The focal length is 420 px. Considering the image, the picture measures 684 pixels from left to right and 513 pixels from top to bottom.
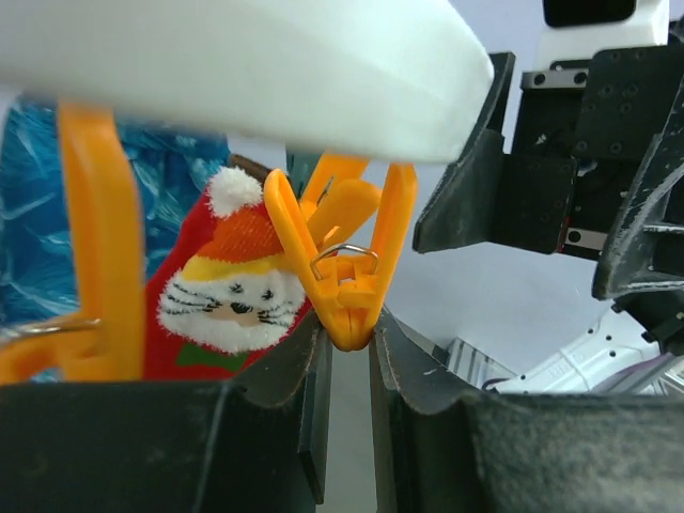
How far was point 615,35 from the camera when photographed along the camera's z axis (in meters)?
0.20

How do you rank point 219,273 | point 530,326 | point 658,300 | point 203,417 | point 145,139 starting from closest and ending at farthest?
point 203,417 → point 219,273 → point 145,139 → point 658,300 → point 530,326

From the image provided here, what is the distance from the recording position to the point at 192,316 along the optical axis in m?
0.12

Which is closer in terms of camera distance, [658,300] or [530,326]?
[658,300]

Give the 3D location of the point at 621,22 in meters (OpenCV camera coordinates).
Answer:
(0.134, -0.114, 0.202)

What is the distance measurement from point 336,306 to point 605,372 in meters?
0.50

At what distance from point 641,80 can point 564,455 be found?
0.22 metres

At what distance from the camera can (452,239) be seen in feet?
0.65

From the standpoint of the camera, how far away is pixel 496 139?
0.21m

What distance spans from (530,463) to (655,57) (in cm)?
22.2

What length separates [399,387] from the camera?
0.07m

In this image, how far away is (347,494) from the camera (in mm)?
523

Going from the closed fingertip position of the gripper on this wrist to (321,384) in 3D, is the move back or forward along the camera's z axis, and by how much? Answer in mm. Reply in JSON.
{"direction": "back", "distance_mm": 61}

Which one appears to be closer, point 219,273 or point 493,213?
point 219,273

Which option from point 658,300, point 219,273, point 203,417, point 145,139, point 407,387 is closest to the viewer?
point 203,417

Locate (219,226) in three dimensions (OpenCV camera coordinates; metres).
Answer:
(-0.036, -0.009, 0.118)

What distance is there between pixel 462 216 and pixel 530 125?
0.259ft

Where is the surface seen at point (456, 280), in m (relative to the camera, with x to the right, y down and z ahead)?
(0.213, 0.045, 0.815)

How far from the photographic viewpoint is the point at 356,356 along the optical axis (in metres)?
0.72

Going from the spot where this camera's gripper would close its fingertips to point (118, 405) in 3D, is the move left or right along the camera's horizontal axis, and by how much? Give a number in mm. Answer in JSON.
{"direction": "left", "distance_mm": 19}

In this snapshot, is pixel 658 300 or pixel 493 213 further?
pixel 658 300

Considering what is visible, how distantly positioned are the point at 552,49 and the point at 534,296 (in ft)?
2.08

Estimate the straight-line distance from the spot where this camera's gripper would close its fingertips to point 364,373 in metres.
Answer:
0.58

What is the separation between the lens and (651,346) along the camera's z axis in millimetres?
474

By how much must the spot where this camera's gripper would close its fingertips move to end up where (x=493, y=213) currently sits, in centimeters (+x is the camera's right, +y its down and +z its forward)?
(8.1, -4.4, 8.5)

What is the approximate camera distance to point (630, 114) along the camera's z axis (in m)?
0.19
